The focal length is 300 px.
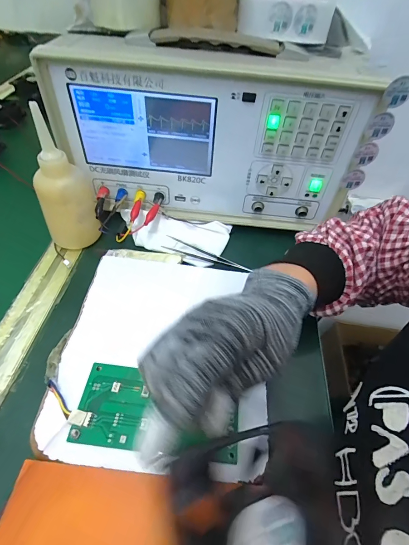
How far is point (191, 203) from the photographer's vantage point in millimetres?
408

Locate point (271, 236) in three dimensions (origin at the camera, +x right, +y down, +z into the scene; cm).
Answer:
(9.3, -5.0, 41.4)

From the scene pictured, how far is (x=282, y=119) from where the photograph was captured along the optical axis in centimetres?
31.6

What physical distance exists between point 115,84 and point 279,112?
0.171 m

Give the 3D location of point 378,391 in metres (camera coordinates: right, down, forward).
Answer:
(0.127, 0.086, 0.217)

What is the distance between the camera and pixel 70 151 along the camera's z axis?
36.4cm

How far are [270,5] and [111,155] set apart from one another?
9.24 inches

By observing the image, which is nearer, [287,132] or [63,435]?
[63,435]

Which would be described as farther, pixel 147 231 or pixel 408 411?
pixel 147 231

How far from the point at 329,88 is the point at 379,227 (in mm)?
147

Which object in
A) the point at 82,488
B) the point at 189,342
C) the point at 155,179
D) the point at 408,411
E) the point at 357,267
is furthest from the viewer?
the point at 155,179

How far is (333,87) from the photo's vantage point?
286 mm

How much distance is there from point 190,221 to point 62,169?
16.8 centimetres

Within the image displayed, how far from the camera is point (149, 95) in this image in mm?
312

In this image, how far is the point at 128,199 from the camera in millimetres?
410

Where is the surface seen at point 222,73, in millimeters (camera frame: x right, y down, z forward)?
(17, -190, 284)

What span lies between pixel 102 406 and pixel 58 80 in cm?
32.3

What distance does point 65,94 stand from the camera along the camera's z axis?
0.318m

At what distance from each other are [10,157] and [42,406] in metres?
0.494

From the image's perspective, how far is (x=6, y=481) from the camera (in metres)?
0.234

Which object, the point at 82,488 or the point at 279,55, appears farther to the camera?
the point at 279,55

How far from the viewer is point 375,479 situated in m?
0.185

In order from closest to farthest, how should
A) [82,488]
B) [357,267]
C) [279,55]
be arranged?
1. [82,488]
2. [357,267]
3. [279,55]
